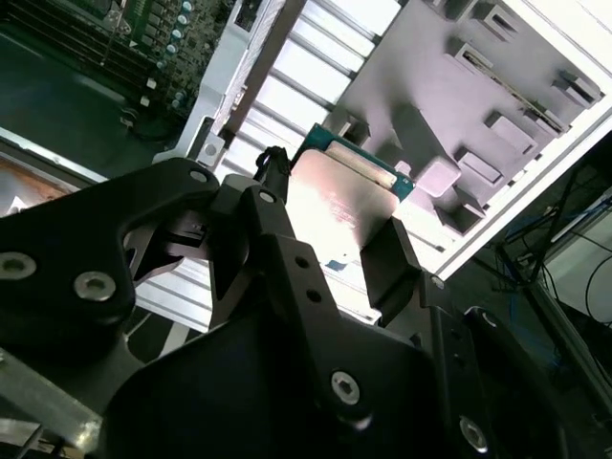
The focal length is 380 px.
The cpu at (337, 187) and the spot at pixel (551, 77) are 35 centimetres apart.
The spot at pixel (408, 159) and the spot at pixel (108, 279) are 30 centimetres apart.
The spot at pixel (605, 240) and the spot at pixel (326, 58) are 142 centimetres apart.
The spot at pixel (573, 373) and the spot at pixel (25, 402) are 132 centimetres apart.
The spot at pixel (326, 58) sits 38 centimetres from the camera.
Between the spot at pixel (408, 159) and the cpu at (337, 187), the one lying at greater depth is the spot at pixel (408, 159).
